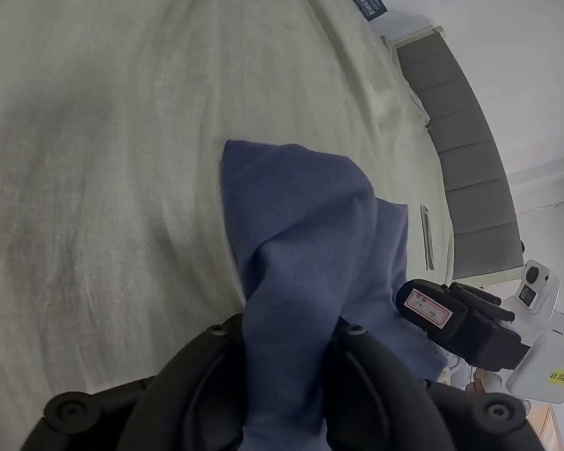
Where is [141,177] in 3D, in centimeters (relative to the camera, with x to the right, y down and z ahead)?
(-5.4, -1.8, 8.5)

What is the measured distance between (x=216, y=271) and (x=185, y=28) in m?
0.132

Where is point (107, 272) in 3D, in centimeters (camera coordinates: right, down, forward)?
(-5.9, 1.7, 7.2)

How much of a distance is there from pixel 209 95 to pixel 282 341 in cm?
12.0

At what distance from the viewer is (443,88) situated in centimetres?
80.9

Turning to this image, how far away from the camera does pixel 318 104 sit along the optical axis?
213 mm

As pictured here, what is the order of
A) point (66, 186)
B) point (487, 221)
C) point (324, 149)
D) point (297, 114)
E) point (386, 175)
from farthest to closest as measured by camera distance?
point (487, 221) → point (386, 175) → point (324, 149) → point (297, 114) → point (66, 186)

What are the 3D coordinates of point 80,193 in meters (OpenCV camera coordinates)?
(-0.068, -0.009, 0.066)

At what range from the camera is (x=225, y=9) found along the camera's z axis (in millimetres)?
131

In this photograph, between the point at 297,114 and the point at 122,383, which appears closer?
the point at 122,383

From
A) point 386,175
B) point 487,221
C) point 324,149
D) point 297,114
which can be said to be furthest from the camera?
point 487,221

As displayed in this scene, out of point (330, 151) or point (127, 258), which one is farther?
point (330, 151)

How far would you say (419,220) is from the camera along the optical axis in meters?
0.533

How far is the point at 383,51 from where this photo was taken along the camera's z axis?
28.21 inches

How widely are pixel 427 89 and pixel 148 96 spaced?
1.160 m

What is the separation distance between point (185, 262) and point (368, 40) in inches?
29.43

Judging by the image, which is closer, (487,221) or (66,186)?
(66,186)

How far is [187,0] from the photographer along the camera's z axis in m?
0.104

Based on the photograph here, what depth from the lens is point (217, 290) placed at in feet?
0.349

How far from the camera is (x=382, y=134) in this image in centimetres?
34.6

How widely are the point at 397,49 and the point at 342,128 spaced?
45.80 inches

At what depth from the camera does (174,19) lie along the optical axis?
0.320ft

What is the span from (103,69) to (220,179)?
0.074 metres
